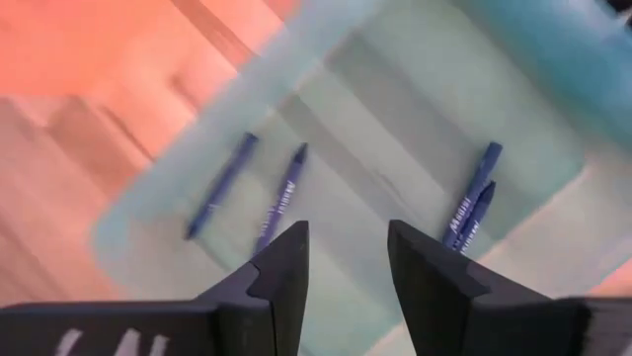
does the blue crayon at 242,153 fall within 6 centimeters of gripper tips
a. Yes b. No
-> b
